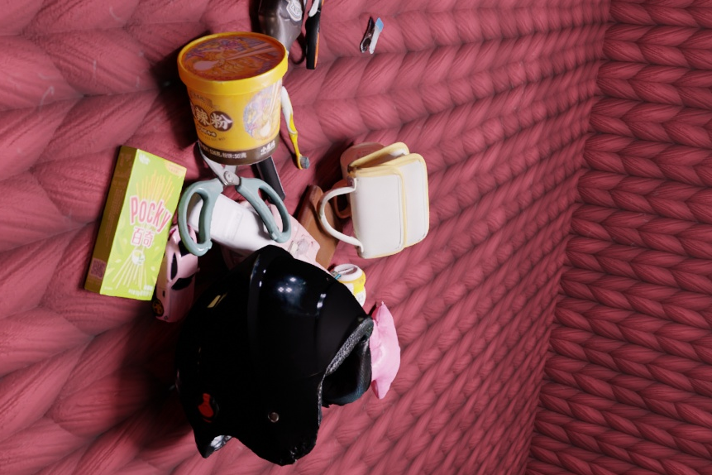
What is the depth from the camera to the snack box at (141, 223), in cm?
82.0
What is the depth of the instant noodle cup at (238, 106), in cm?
85.0
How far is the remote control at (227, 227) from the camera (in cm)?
94.0
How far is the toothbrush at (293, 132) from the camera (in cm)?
101.5
